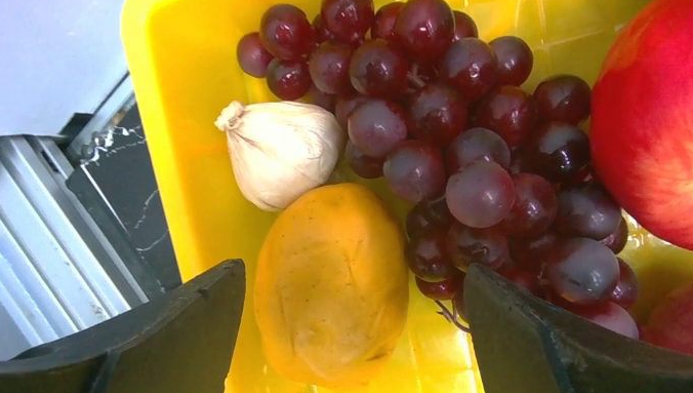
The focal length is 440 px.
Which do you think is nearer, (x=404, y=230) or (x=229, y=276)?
(x=229, y=276)

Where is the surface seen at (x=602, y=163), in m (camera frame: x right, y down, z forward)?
(0.075, -0.010, 0.128)

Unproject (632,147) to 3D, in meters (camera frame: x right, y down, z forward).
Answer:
(0.076, -0.013, 0.115)

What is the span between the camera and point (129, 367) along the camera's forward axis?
0.076 metres

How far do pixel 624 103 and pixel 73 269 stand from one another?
12.12 inches

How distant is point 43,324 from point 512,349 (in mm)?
313

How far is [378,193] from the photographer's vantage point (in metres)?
0.189

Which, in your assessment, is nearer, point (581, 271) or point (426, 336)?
point (581, 271)

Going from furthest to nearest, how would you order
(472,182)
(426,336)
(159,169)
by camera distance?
(426,336) > (159,169) > (472,182)

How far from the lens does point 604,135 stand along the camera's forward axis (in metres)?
0.125

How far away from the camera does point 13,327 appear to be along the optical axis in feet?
0.997

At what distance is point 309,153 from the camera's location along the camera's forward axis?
178 millimetres

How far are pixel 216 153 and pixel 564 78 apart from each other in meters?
0.137

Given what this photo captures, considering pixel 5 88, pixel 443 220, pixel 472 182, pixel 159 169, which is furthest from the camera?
pixel 5 88

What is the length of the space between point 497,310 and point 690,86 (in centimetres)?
6.8

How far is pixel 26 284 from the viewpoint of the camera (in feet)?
0.971

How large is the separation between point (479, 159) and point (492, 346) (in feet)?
0.180

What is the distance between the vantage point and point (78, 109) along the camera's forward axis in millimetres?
306

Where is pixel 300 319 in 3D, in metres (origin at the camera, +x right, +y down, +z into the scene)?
(-0.016, 0.045, 0.160)

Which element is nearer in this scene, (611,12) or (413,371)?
(611,12)

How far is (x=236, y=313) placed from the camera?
0.143 m

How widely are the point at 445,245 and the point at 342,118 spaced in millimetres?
68

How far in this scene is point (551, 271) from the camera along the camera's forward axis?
0.435 feet
